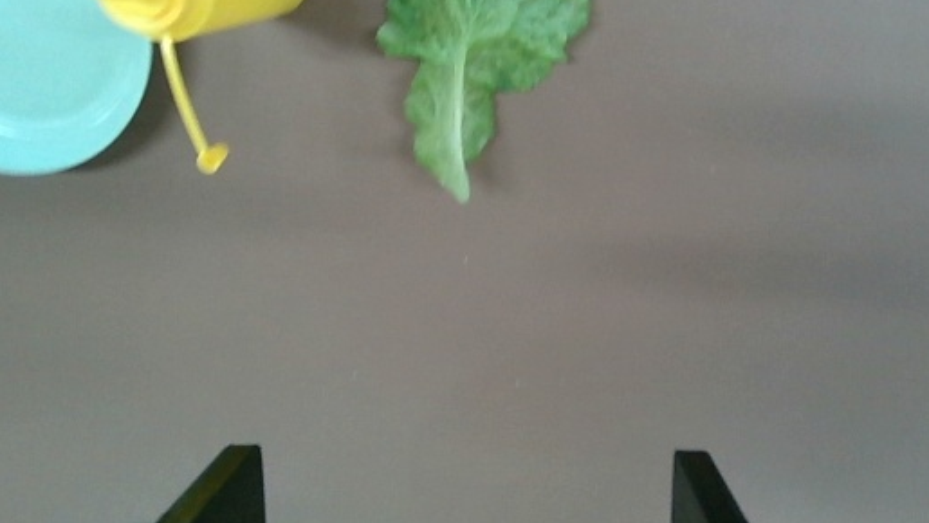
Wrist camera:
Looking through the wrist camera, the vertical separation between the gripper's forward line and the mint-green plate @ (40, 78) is 4.4 inches up.
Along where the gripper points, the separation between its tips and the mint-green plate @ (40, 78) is 11.6 inches.
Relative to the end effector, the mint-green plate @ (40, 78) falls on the left.
